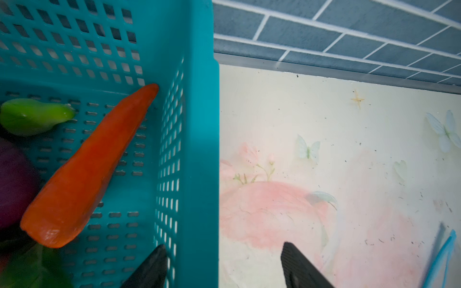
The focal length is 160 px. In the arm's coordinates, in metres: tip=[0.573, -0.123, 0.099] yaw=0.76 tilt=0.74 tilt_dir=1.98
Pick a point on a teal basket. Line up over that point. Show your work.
Teal basket: at (82, 51)
Spot straight below the gripper: (199, 226)
Gap right in the picture ~ -0.107 m
Gap up in the picture ~ 0.139 m
Picture right, in the arm's axes = (cos(yaw), sin(yaw)) = (cos(0.76), sin(0.76)) = (0.725, 0.689)
Picture up, in the arm's axes = (-sin(yaw), cos(yaw)) = (-0.689, 0.725)
Move = gap right * picture right + gap up * picture up = -0.107 * (0.725, 0.689) + 0.139 * (-0.689, 0.725) = (-0.173, 0.027) m
Target = tip + move = (0.573, -0.123) + (-0.173, 0.027) = (0.400, -0.096) m
Distance to move = sqrt((-0.173)**2 + 0.027**2) = 0.175 m
Lined up before the move (within 0.02 m)? 0.175 >= 0.02, so no
